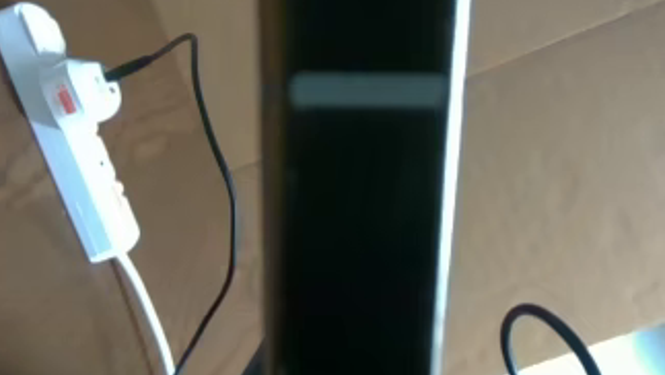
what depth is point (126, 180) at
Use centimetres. 63.4 centimetres.
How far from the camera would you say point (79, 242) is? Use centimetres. 52.0 centimetres.
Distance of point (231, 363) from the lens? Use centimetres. 73.9 centimetres.
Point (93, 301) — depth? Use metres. 0.512 metres.
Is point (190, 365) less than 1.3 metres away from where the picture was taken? Yes.
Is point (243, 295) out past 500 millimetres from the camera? Yes.
